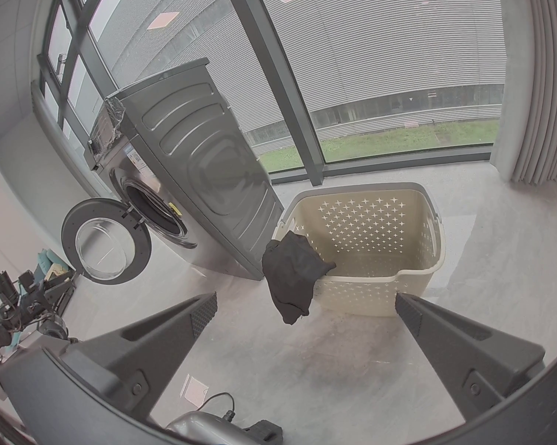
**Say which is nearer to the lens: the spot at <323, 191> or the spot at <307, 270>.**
The spot at <307, 270>.

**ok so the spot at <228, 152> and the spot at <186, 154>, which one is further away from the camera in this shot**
The spot at <228, 152>.

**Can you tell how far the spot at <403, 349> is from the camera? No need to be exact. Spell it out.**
Forty-four centimetres.

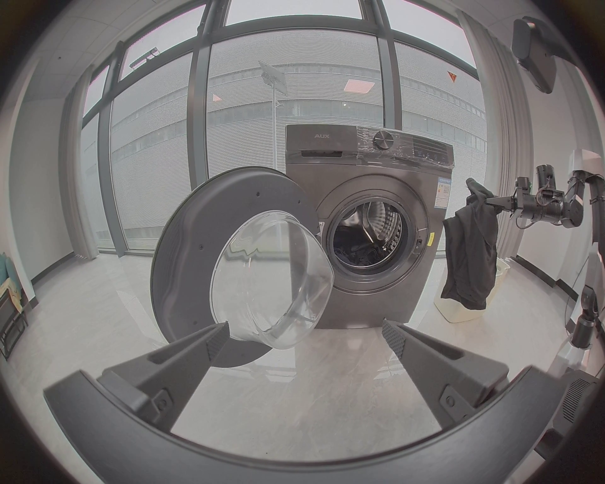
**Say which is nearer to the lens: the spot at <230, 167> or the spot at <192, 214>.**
The spot at <192, 214>.

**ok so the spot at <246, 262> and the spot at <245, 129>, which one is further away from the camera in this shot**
The spot at <245, 129>.

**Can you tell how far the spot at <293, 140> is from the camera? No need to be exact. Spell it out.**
Forty-three centimetres.

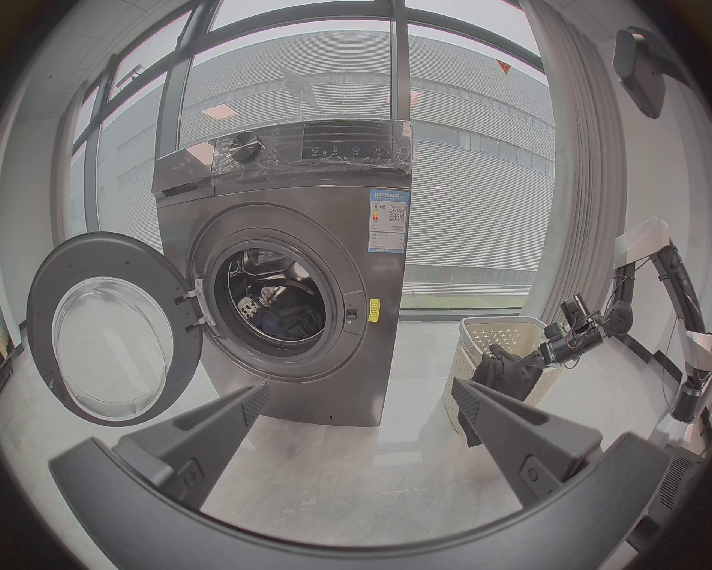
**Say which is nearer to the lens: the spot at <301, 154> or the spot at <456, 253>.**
The spot at <301, 154>.

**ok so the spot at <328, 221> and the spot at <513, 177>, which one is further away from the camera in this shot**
The spot at <513, 177>.

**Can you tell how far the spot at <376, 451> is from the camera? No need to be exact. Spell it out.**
Fifty centimetres.

